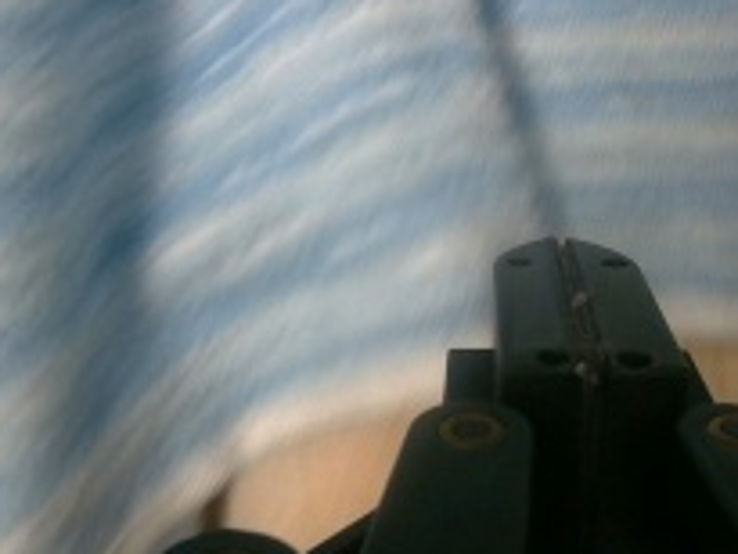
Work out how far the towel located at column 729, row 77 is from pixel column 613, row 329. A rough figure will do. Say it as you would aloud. Eighty-nine millimetres
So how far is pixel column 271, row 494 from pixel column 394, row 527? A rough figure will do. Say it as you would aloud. One hundred eleven millimetres
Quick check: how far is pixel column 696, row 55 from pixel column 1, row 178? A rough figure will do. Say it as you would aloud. One hundred thirty-nine millimetres
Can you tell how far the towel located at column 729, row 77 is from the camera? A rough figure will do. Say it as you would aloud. One hundred forty-five millimetres
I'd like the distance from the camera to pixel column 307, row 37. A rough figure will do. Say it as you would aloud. One hundred fifty-five millimetres
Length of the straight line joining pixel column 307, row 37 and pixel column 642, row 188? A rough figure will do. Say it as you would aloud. Seventy-two millimetres
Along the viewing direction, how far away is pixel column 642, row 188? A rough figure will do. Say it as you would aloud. One hundred fifty millimetres
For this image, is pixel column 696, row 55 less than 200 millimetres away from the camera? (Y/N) Y
